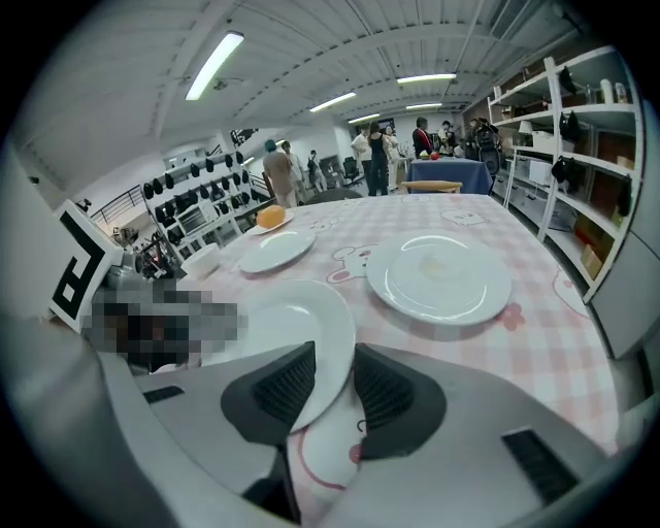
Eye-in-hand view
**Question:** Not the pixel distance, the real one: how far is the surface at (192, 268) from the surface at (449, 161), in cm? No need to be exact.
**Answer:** 162cm.

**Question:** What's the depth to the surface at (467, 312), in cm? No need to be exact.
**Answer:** 10cm.

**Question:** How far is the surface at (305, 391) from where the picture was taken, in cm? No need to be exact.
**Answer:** 8cm.

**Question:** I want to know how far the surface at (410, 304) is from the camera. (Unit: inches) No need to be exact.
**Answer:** 5in.

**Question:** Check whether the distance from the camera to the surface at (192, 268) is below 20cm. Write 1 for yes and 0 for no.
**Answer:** 0

